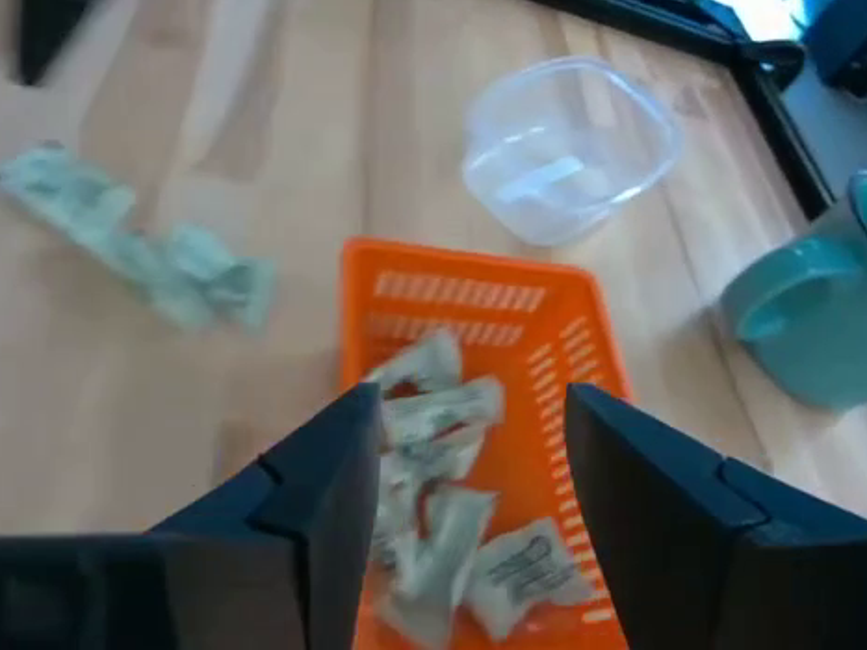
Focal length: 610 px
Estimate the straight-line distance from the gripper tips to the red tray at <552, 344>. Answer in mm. 172 mm away.
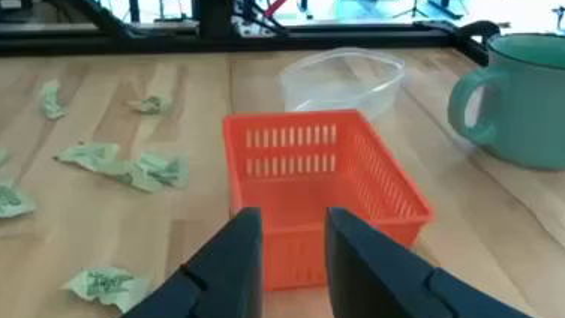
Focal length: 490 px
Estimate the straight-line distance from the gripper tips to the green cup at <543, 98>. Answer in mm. 368 mm away.
